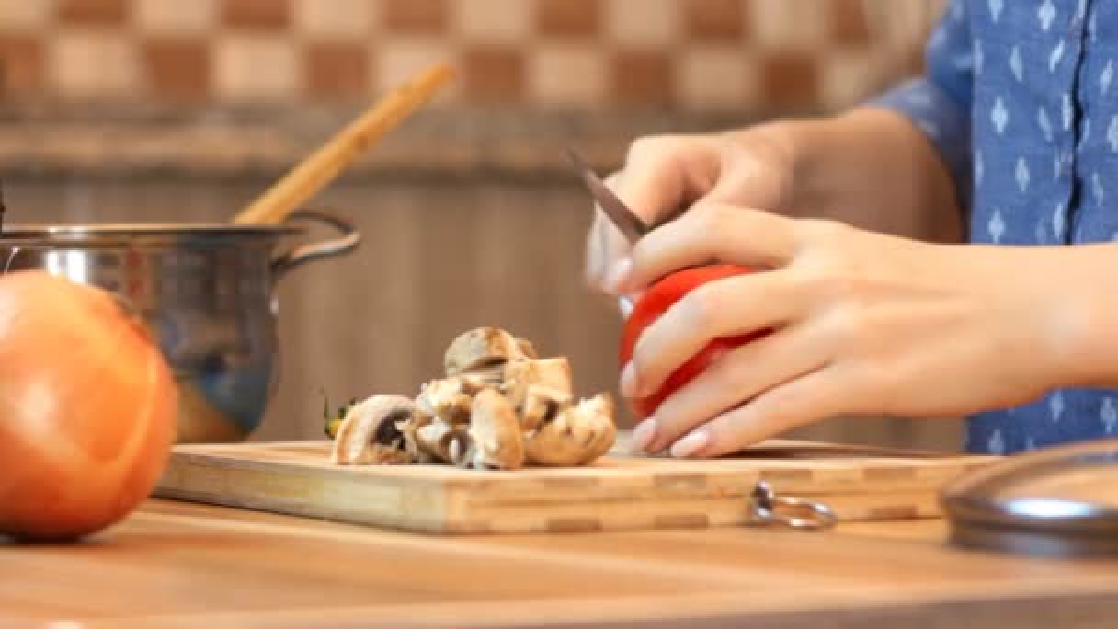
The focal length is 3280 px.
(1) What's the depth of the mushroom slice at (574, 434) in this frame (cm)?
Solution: 133 cm.
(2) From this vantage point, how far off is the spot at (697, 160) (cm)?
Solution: 173 cm.
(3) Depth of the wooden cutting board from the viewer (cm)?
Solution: 128 cm.
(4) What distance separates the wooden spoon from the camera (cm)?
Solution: 183 cm.
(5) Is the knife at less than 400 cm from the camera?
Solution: Yes.
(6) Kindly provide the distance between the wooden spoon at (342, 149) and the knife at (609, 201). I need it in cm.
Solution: 34 cm.
